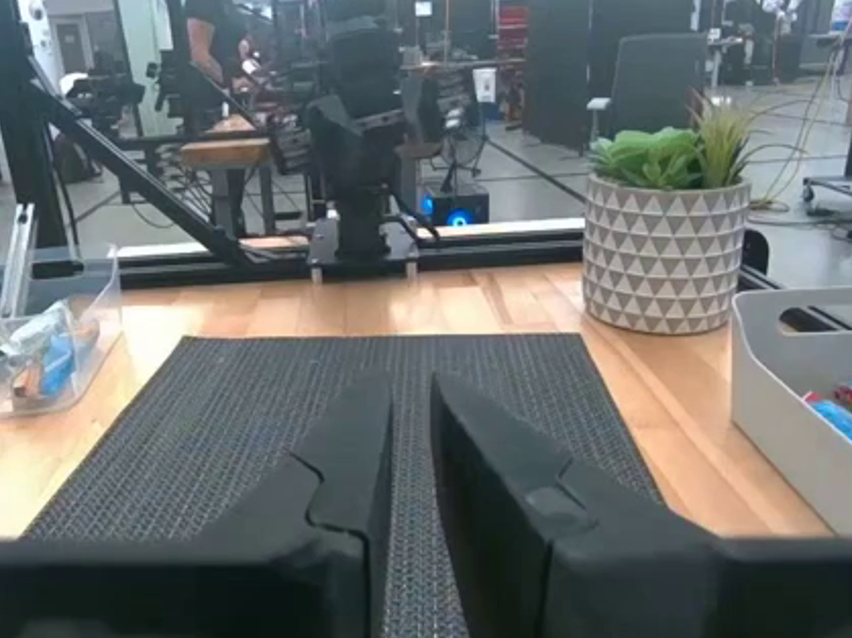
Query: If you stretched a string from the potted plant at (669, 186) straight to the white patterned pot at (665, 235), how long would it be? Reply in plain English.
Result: I get 42 mm.
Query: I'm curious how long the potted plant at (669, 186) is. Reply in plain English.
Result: close to 172 mm
